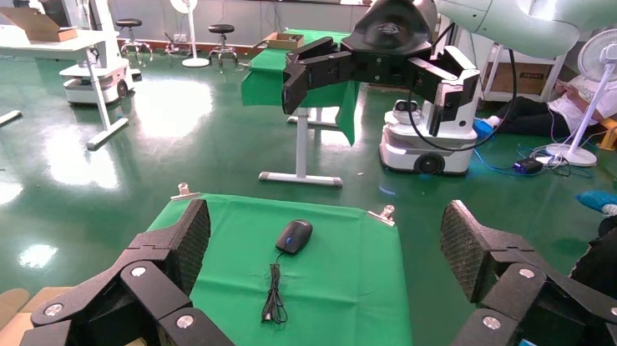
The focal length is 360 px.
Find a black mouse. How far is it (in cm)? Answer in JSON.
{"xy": [296, 232], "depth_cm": 81.9}
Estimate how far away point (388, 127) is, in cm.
245.6
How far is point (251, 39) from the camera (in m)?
4.836
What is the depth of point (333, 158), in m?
2.673
